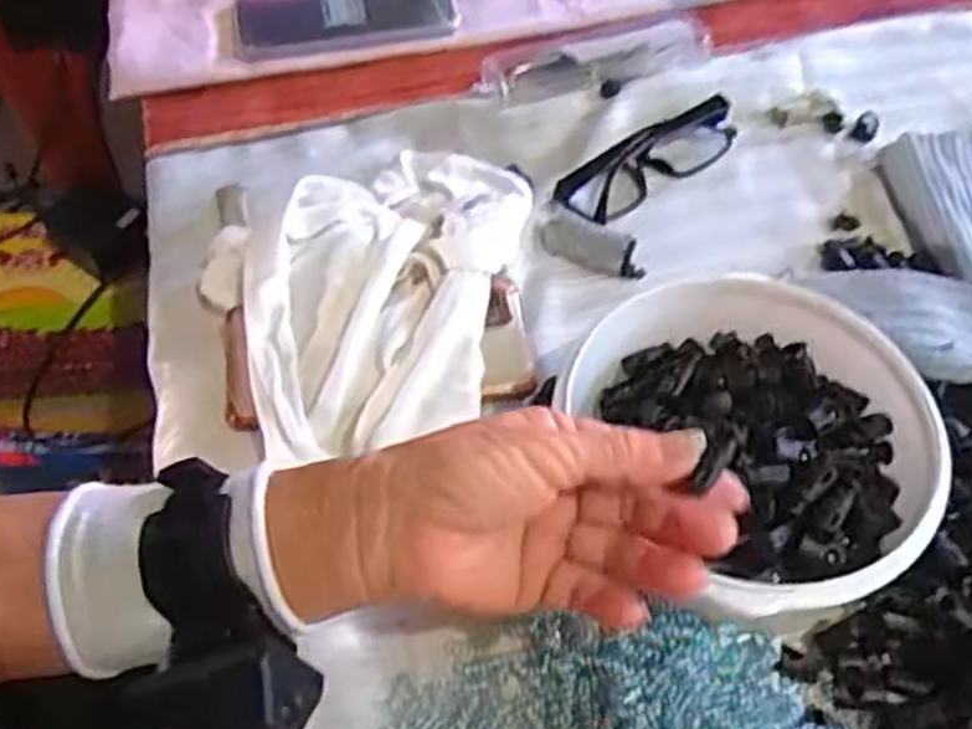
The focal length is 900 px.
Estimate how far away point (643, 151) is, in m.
0.575
